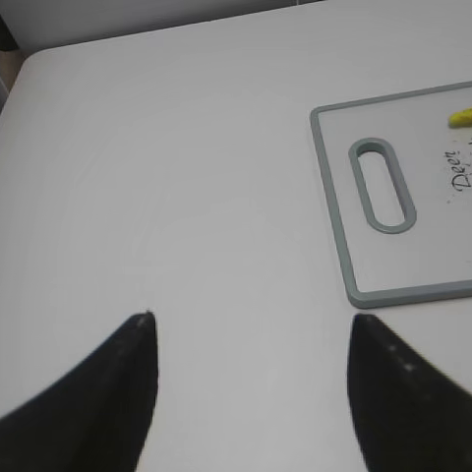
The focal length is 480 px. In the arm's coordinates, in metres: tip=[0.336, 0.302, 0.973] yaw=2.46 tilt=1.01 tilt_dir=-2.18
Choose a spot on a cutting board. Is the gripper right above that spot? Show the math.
Cutting board: pixel (436, 206)
Where the gripper would land: below the image
Offset right in the image ≈ 0.131 m
Offset up in the image ≈ 0.207 m
Image right, in the arm's axes = (cos(yaw), sin(yaw)) = (cos(2.46), sin(2.46)) = (-0.777, 0.630)
Image up, in the arm's axes = (-sin(yaw), cos(yaw)) = (-0.630, -0.777)
Move = offset right * image right + offset up * image up = 0.131 * (-0.777, 0.630) + 0.207 * (-0.630, -0.777) = (-0.232, -0.078) m
Target = tip + move = (0.336, 0.302) + (-0.232, -0.078) = (0.104, 0.224) m
Length of the move = sqrt((-0.232)^2 + (-0.078)^2) = 0.245 m
Lined up (within 0.02 m)? 0.245 >= 0.02, so no
